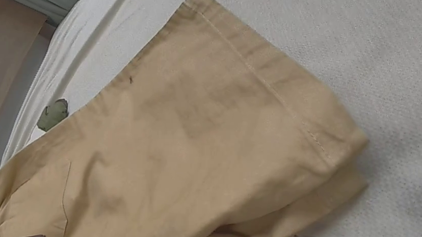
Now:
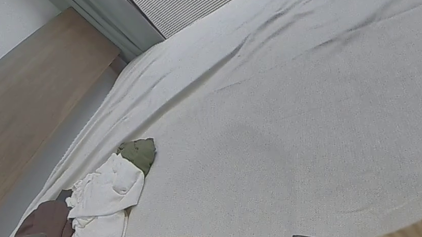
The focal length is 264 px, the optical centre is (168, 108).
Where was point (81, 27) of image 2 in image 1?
[0, 3]
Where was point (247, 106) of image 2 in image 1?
[139, 35]
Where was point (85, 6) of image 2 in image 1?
out of view
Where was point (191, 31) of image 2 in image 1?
out of view
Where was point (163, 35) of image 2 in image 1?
out of view
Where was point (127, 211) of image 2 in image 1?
hidden
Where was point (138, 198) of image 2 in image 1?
hidden
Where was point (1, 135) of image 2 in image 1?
out of view
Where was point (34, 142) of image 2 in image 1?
out of view
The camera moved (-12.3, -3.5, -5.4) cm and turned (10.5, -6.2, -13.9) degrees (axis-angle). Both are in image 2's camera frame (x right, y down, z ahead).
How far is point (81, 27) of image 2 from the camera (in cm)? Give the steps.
Match in image 1: (0, 3)
Lens distortion: too large to triangulate
Depth ≈ 138.1 cm
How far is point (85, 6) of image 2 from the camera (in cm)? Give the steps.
Match in image 1: out of view, so can't triangulate
Depth ≈ 131.7 cm
